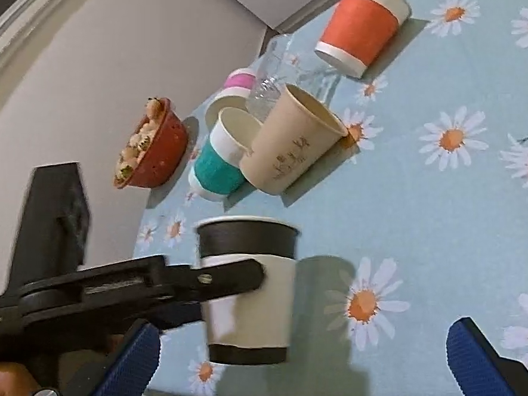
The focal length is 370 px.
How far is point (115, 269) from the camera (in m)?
0.16
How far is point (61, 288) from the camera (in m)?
0.15
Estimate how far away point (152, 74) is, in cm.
106.3
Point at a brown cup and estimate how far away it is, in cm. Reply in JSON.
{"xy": [299, 127], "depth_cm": 29.1}
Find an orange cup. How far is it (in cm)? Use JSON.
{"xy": [372, 9], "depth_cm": 29.3}
